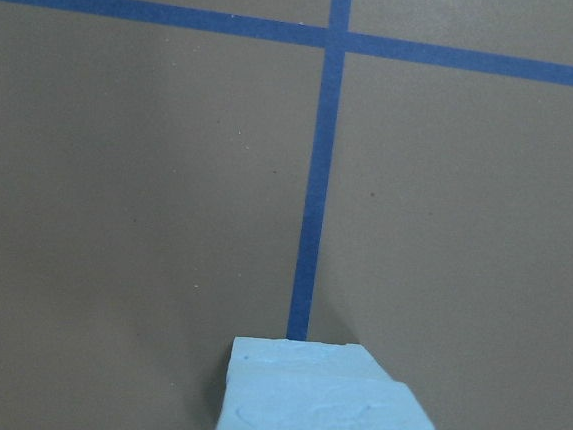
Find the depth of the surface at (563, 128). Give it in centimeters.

23.0 cm

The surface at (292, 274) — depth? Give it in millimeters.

219 mm

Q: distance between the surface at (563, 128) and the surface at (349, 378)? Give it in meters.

0.165 m

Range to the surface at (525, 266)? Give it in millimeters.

226 mm

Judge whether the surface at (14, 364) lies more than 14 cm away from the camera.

yes

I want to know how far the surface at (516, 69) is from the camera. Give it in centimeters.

23.0 cm

